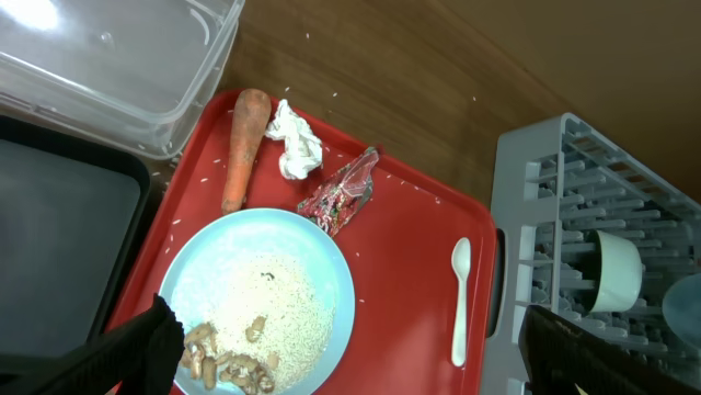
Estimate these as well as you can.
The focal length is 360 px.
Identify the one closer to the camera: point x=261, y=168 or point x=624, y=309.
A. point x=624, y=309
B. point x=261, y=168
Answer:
B
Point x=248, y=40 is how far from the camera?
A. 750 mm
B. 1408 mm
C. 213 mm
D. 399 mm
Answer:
D
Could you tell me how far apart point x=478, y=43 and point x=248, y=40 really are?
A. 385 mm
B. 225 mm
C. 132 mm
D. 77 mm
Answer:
A
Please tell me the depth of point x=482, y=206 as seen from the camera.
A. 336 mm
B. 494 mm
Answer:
B
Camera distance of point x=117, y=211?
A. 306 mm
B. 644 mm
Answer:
A
